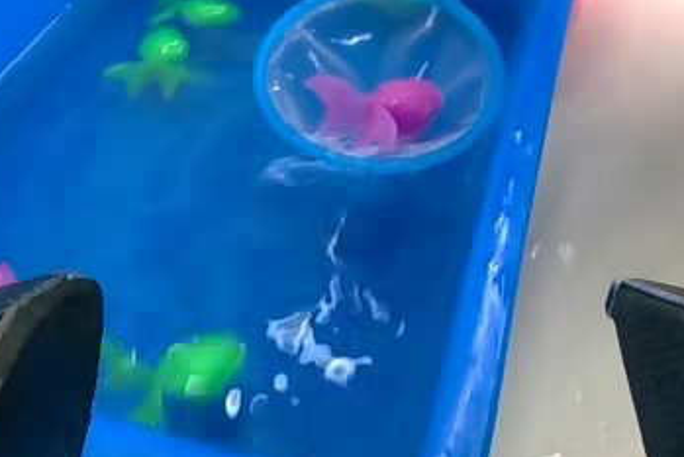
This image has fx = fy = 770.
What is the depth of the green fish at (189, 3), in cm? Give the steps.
True size ≈ 3.3 cm
Opposite edges: (159, 0), (237, 8)
Size in pixels = √((237 − 159)² + (8 − 0)²) = 78 px
Distance from the camera = focal length × true size ÷ size in pixels = 770 × 3.3 ÷ 78 = 32.6 cm
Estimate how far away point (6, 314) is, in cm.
7.2
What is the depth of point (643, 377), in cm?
9.1
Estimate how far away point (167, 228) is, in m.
0.245
